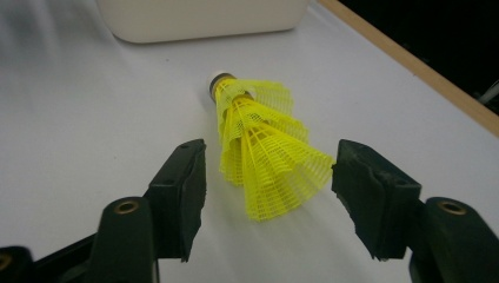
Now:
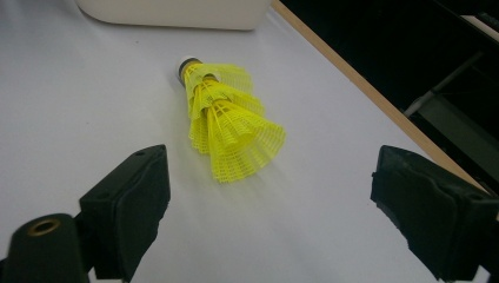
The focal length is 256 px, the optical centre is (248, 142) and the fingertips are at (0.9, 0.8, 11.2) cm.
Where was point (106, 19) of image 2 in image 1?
[136, 40]
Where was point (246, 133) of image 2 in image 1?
[284, 171]
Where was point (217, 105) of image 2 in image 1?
[251, 130]
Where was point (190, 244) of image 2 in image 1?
out of view
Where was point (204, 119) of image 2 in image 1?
[237, 147]
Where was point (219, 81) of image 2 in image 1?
[254, 98]
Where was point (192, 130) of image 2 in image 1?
[223, 163]
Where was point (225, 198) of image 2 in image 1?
[264, 239]
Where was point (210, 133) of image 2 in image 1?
[243, 165]
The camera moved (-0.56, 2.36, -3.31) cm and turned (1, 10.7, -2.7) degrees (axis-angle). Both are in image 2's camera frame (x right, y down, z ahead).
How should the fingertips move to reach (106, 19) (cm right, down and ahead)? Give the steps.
Same point in image 1: (136, 40)
Lens distortion: small
Without the rotation = (136, 40) rotated by (-1, -10.7, 2.7) degrees = (80, 28)
Parallax in x = 80 - 106 = -26 px
Pixels from centre = 80 - 248 = -168 px
Depth = (focal length · move right - pixels from centre · move ahead) / parallax = (256 · (-0.56) - (-168) · (-3.31)) / (-26) = (-143.36 - 556.08) / (-26) = -699.44 / (-26) = 26.9 cm
Right of the camera ≈ -15.1 cm
Down from the camera ≈ -13.0 cm
From the fingertips = (right, down, depth) - fingertips = (-15.1, -13.0, 26.9) - (0.9, 0.8, 11.2) = (-16.0, -13.8, 15.7) cm
Between the fingers? no
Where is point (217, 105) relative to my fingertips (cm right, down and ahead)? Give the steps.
Same point in image 1: (251, 130)
Lens distortion: small
Without the rotation = (251, 130) rotated by (-1, -10.7, 2.7) degrees = (203, 133)
Parallax in y = 133 - 105 = 28 px
Pixels from centre = 133 - 142 = -9 px
Depth = (focal length · move down - pixels from centre · move ahead) / parallax = (256 · 2.36 - (-9) · (-3.31)) / 28 = (604.16 - 29.79) / 28 = 574.37 / 28 = 20.5 cm
Right of the camera = (x - centre x) · depth / focal length = (217 - 248) · 20.5 / 256 = -2.5 cm
Down from the camera = (y - centre y) · depth / focal length = (105 - 142) · 20.5 / 256 = -3.0 cm
From the fingertips = (right, down, depth) - fingertips = (-2.5, -3.0, 20.5) - (0.9, 0.8, 11.2) = (-3.4, -3.8, 9.3) cm
Between the fingers? no
